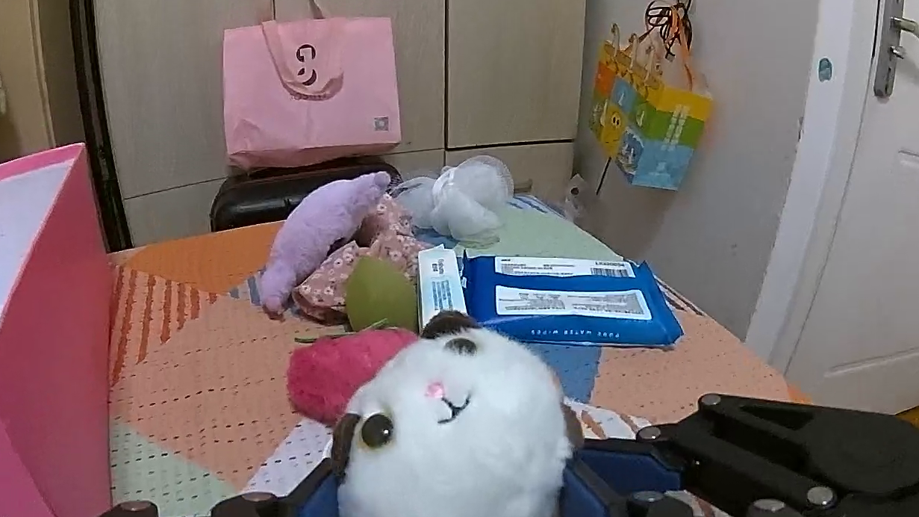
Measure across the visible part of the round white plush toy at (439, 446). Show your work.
Real size ~ 5.4 cm
Edge pixels: (353, 436), (566, 463)
Size in the image = sqrt((566 - 353)**2 + (463 - 436)**2) = 215 px
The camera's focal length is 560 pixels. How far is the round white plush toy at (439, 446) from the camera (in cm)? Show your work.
Distance from the camera = focal length * real size / size in the image = 560 * 5.4 / 215 = 14.1 cm
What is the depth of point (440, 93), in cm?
108.6
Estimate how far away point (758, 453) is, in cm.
15.1
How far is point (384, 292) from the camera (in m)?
0.29
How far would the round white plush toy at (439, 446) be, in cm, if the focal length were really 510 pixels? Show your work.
Distance from the camera = focal length * real size / size in the image = 510 * 5.4 / 215 = 12.8 cm
